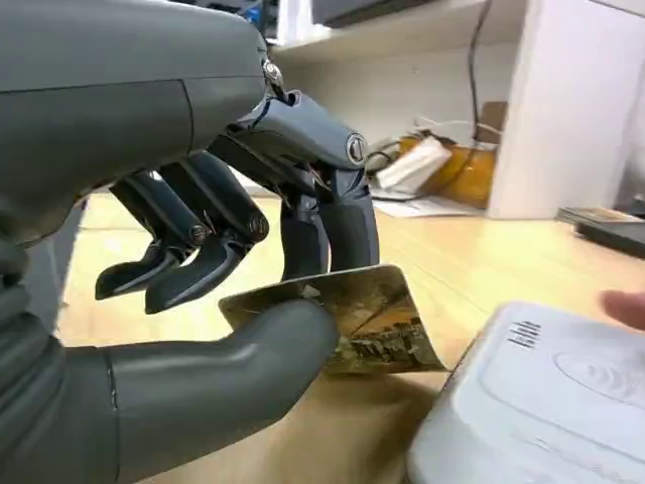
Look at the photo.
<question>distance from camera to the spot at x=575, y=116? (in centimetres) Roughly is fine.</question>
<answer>48 cm</answer>
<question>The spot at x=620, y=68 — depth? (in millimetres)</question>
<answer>489 mm</answer>
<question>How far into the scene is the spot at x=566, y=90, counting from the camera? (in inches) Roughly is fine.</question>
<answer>18 in</answer>
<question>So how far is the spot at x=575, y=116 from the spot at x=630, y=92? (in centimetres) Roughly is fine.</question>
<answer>9 cm</answer>
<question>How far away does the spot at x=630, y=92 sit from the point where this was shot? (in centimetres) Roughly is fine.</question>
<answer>51 cm</answer>
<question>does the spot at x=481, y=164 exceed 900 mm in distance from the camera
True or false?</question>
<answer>false</answer>
